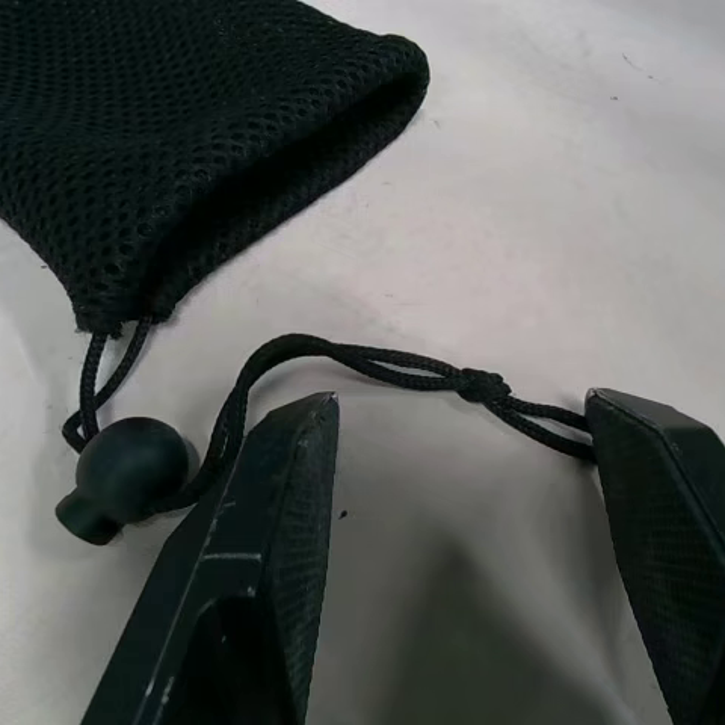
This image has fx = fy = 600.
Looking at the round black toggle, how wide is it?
Something like 14 mm.
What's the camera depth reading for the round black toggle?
About 88 mm from the camera.
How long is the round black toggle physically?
22 mm, roughly.
